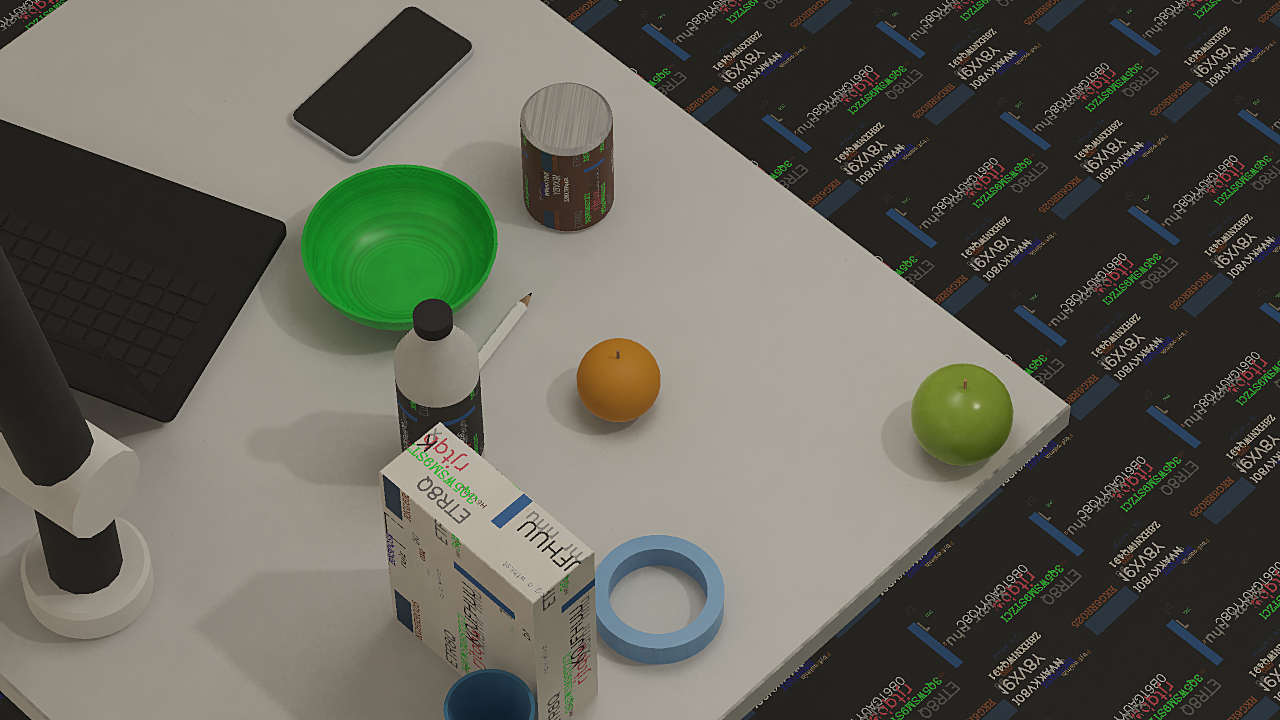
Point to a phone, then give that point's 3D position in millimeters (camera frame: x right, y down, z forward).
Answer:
(382, 84), at (-215, -230, 3492)

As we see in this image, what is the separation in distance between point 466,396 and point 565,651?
0.759 ft

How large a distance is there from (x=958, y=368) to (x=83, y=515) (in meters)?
0.69

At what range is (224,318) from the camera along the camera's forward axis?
10.996 feet

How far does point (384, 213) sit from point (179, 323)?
0.630 feet

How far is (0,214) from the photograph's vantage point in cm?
341.1

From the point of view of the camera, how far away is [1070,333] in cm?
433.7

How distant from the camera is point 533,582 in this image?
2.98 meters

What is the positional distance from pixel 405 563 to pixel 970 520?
120.3 cm

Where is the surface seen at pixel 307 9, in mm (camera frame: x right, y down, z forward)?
(-282, -297, 3549)

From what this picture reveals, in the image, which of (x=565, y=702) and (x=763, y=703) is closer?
(x=565, y=702)

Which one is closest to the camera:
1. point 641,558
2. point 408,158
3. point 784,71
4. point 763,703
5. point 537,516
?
point 537,516

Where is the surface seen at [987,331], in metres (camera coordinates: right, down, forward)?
(0.360, -0.030, 4.339)

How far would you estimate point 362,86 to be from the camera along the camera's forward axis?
11.452 ft

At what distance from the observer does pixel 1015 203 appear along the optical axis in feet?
14.54

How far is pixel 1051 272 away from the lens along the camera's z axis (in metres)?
4.38

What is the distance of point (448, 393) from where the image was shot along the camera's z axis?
124.69 inches

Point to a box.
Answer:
(489, 573)

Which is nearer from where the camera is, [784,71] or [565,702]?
[565,702]
